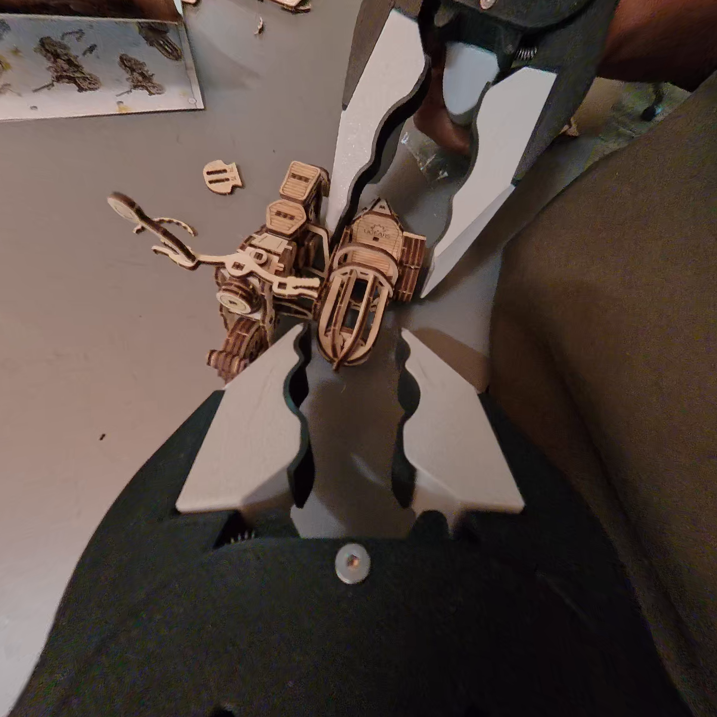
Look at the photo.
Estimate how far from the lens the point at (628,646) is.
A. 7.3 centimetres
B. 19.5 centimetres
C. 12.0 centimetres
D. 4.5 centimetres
D. 4.5 centimetres
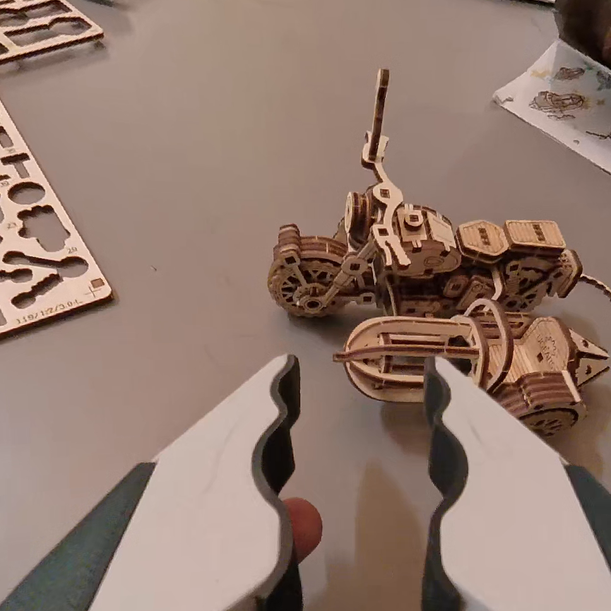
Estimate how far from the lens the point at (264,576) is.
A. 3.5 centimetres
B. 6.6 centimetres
B. 6.6 centimetres
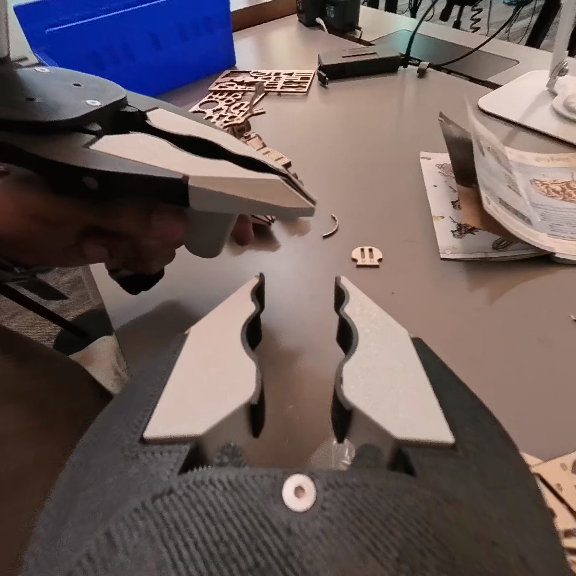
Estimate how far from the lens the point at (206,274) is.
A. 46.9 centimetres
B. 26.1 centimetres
B. 26.1 centimetres
